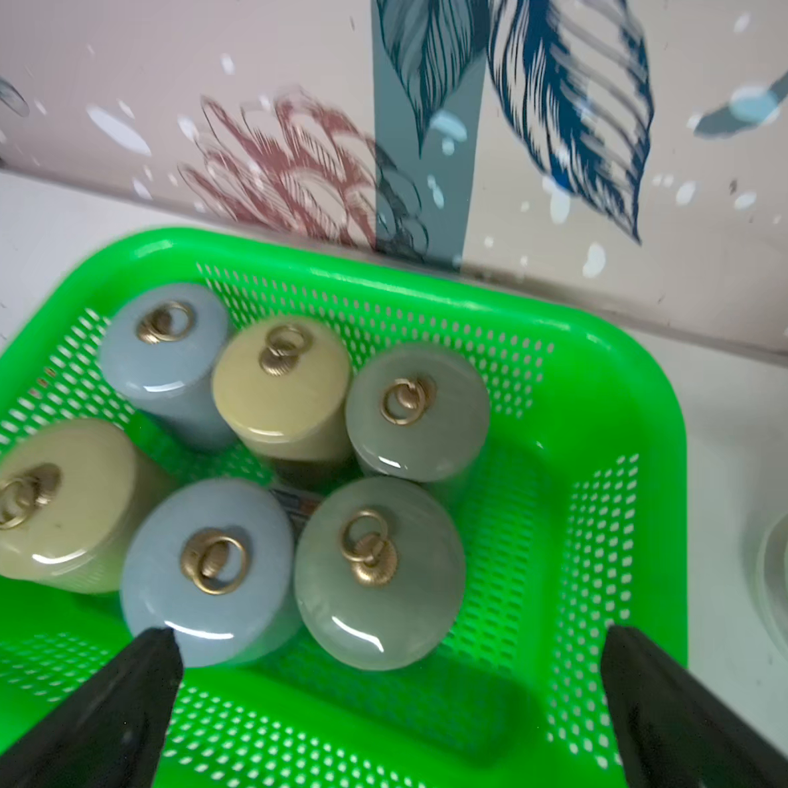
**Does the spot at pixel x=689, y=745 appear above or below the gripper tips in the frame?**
below

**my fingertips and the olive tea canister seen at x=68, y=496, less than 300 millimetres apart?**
yes

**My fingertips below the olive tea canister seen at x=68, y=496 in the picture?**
yes

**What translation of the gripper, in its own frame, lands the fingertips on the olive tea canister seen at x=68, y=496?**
left 157 millimetres, then down 51 millimetres, then forward 110 millimetres

